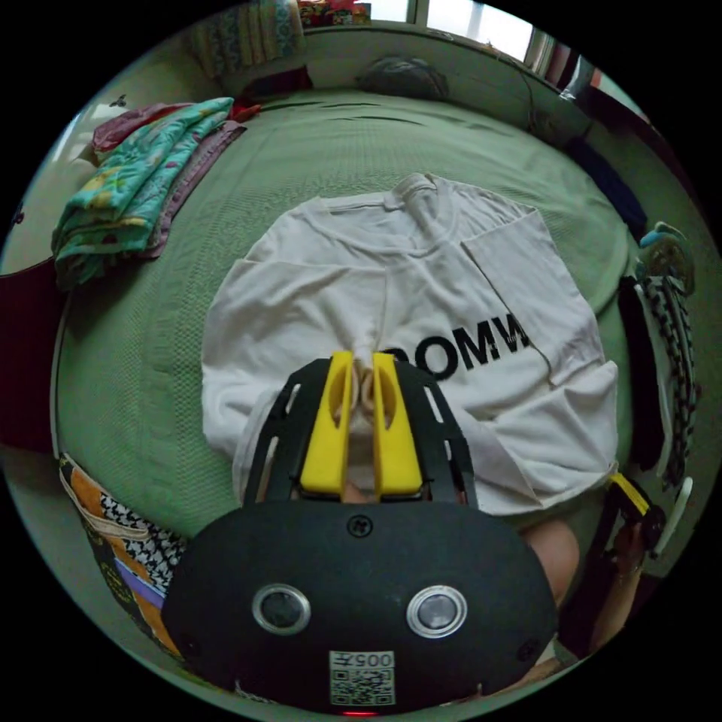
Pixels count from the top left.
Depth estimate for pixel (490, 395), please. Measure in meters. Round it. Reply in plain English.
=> The estimated depth of pixel (490, 395) from the camera is 0.19 meters.
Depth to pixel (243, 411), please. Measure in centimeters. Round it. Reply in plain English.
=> The range from the camera to pixel (243, 411) is 15 centimeters.
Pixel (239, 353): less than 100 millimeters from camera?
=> no
